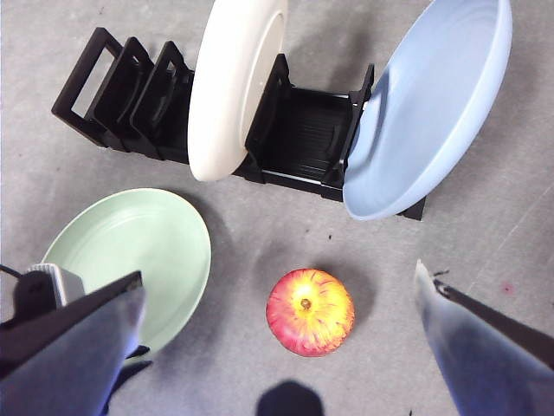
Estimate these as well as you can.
Does the TCP fall short of the green plate at pixel (149,231) after 60 centimeters along its heading? Reply YES or NO.
Answer: NO
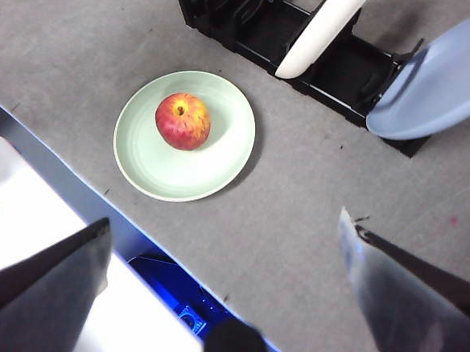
Does the TCP fall short of the apple at pixel (183,122) after 20 centimeters along its heading? Reply YES or NO.
Answer: YES
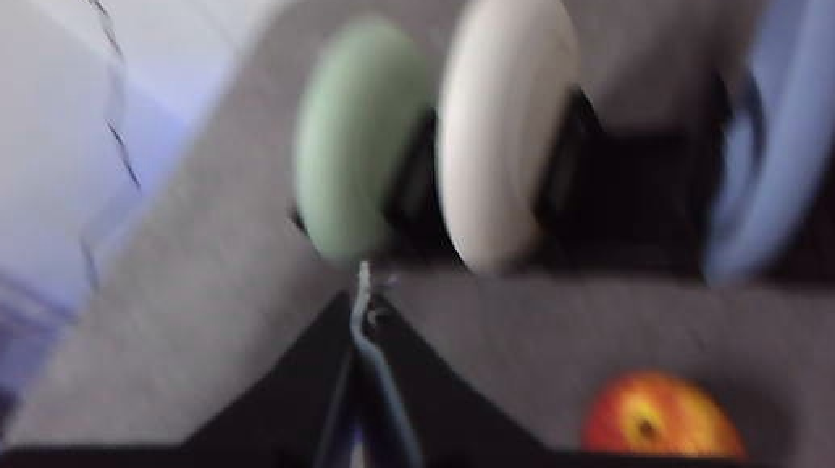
Does the TCP fall short of the apple at pixel (648,412) after 29 centimeters along its heading? Reply YES or NO.
Answer: NO
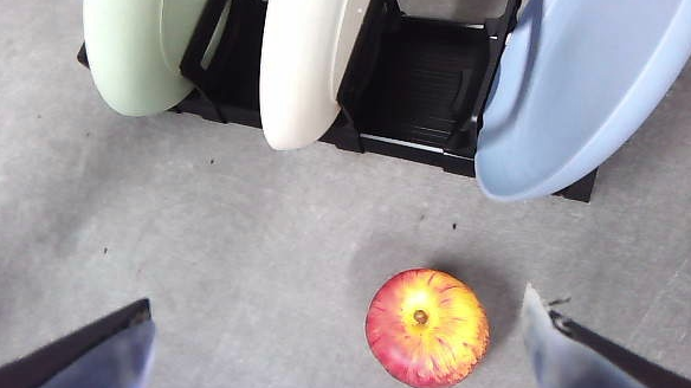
Does the TCP fall short of the apple at pixel (427,328) after 30 centimeters along its heading? Reply YES or NO.
Answer: NO
